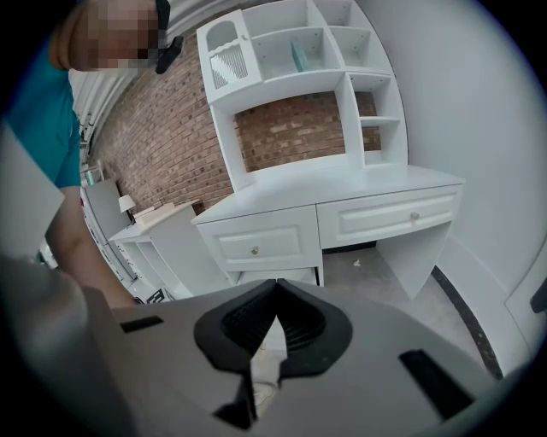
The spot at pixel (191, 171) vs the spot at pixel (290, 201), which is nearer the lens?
The spot at pixel (290, 201)
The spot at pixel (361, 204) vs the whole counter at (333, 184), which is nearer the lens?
The spot at pixel (361, 204)
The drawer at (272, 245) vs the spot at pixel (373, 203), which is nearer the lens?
The spot at pixel (373, 203)
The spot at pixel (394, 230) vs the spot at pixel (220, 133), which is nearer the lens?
The spot at pixel (394, 230)
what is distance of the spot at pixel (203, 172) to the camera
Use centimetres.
100.2 cm
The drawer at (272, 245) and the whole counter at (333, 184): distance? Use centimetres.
27.9 cm
